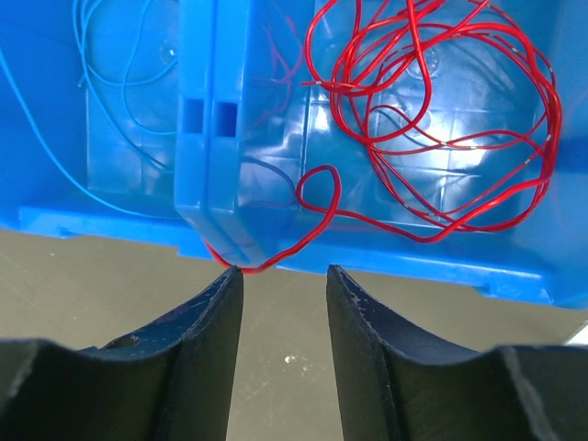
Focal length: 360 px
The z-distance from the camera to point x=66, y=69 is 0.22 m.
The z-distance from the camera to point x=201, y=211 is 0.12 m.
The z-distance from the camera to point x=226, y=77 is 0.11 m.
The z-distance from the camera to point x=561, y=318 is 0.21 m.
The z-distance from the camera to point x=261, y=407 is 0.26 m.
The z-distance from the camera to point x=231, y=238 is 0.14 m.
